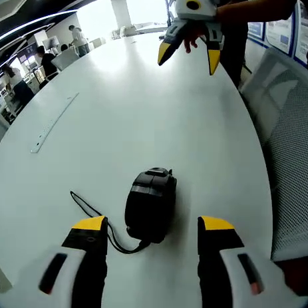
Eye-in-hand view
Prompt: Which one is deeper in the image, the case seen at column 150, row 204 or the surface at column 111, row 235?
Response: The surface at column 111, row 235 is further.

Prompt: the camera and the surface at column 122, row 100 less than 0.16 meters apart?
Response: no

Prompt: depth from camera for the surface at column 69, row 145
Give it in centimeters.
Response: It's 31.0 centimeters away.

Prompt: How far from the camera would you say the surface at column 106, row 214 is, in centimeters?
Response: 20.6 centimeters or so.

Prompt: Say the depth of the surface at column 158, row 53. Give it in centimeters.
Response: Around 62.5 centimeters.

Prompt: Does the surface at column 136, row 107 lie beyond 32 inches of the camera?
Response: no

